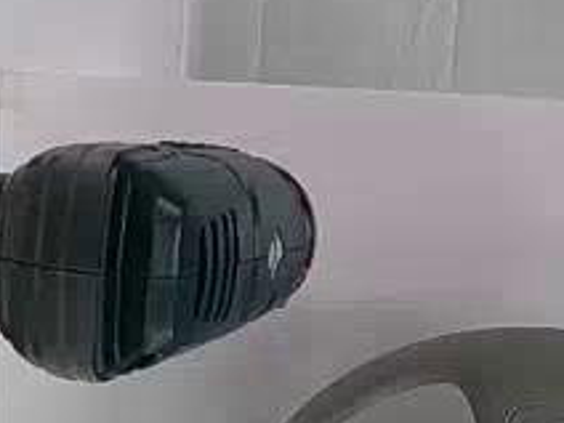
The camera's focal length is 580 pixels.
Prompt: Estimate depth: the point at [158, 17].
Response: 68.1 cm.

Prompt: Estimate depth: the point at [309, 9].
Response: 87.7 cm.

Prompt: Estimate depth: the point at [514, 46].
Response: 88.8 cm.

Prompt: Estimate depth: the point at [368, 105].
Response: 31.2 cm.

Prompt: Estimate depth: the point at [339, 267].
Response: 32.4 cm.

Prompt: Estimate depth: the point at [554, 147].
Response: 31.4 cm.

